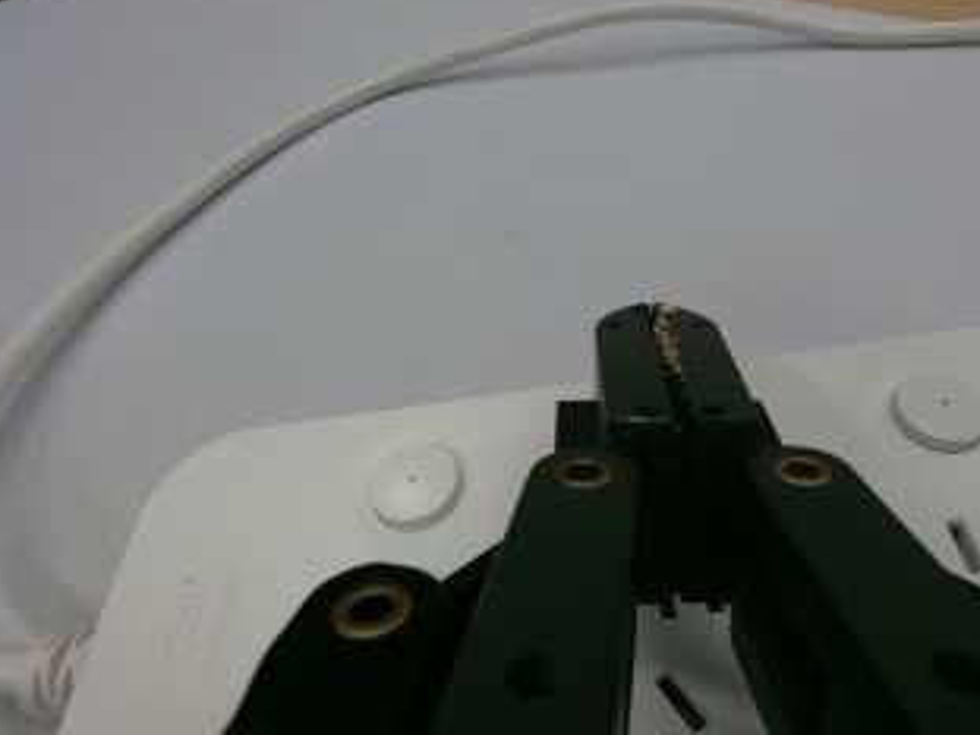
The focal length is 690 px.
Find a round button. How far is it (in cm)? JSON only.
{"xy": [414, 484], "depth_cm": 10.4}
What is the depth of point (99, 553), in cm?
13.9
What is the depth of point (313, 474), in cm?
10.9
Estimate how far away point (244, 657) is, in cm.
9.0
